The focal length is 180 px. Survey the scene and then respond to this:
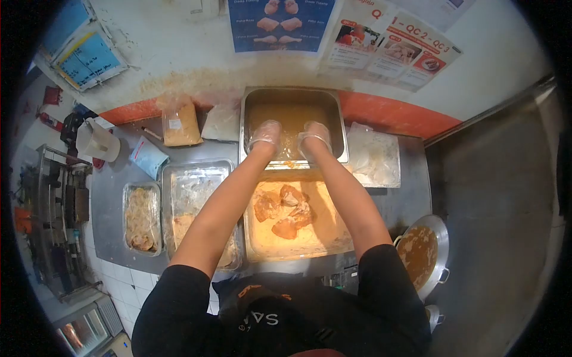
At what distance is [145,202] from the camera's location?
0.497m

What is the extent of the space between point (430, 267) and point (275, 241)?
87.7cm

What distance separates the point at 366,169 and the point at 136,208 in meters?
1.038

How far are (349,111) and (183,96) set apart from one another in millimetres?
656

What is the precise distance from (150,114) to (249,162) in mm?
563

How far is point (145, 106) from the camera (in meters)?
0.522

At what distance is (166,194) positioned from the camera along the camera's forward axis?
1.822ft

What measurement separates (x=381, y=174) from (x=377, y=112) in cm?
32.3

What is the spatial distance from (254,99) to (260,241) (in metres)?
0.474

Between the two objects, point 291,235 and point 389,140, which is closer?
point 291,235

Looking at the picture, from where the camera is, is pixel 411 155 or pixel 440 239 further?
pixel 411 155

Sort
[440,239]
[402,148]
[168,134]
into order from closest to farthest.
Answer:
1. [168,134]
2. [440,239]
3. [402,148]

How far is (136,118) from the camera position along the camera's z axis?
564mm

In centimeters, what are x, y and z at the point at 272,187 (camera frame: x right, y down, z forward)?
(-6.0, 4.3, 60.6)

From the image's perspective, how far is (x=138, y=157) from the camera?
539mm

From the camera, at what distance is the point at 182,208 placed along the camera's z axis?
0.578 m

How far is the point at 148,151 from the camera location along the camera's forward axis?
52.9cm

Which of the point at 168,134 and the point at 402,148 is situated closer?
the point at 168,134

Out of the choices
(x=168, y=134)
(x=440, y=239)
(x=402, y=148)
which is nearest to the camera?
(x=168, y=134)

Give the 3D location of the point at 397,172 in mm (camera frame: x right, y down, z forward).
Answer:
(539, -8, 818)

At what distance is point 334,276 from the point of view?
0.780m

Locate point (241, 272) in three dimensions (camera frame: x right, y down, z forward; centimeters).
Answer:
(-16.7, 33.7, 54.8)

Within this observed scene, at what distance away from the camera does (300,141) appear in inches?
20.20
